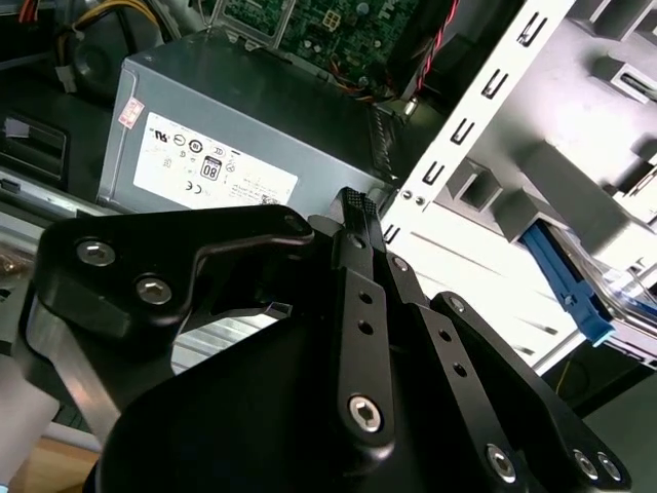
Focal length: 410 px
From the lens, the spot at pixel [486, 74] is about 161 millimeters away.
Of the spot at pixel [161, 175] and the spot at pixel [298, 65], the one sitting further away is the spot at pixel [298, 65].
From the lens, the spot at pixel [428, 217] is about 396 millimeters away.
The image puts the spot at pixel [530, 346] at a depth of 485 millimeters.
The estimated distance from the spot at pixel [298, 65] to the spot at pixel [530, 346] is 412 millimeters.
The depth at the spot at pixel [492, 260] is 420 millimeters.
